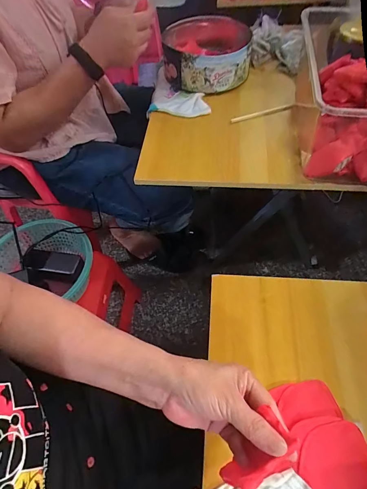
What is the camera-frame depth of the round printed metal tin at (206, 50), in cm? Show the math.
Edges: (163, 54), (250, 54)
Real size parallel to the image plane ≈ 19.5 cm
Size in pixels = 250 − 163 = 87 px
Focal length ≈ 300 px
Distance = focal length × real size ÷ size in pixels = 300 × 19.5 ÷ 87 = 67.2 cm
